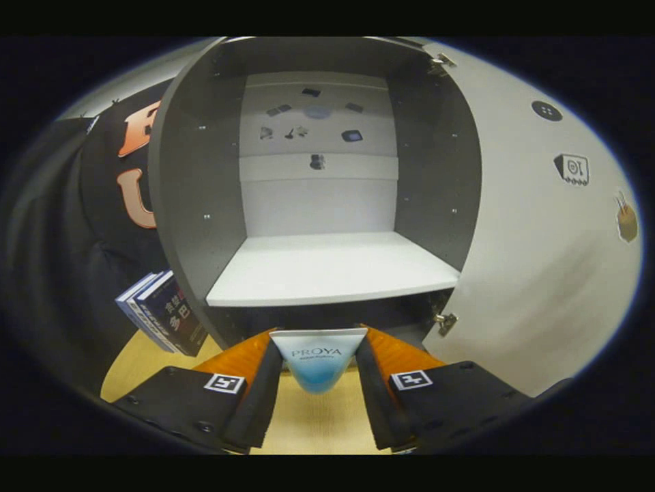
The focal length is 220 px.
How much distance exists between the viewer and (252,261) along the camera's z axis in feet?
1.285

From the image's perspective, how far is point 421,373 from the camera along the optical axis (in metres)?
0.075

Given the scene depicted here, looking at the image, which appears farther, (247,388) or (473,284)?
(473,284)

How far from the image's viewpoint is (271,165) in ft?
1.556

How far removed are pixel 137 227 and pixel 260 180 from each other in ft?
1.984

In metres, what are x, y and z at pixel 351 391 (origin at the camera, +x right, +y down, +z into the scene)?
(0.051, 0.333, 0.356)

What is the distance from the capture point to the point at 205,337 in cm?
51.7

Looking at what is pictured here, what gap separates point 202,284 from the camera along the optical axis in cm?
26.4

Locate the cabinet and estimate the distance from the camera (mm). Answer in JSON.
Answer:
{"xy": [186, 171], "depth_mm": 210}

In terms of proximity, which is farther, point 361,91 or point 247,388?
point 361,91

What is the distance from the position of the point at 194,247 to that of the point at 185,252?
0.081 ft

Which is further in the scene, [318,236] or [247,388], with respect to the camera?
[318,236]

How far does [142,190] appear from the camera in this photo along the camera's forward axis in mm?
582

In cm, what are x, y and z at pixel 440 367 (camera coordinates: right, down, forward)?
(5.2, 6.1, 7.7)

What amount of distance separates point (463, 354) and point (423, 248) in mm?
255

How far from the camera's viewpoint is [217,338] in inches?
11.56

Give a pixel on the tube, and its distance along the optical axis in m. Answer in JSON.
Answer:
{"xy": [318, 359], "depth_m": 0.124}

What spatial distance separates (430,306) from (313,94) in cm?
61.0

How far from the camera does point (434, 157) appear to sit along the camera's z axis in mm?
340
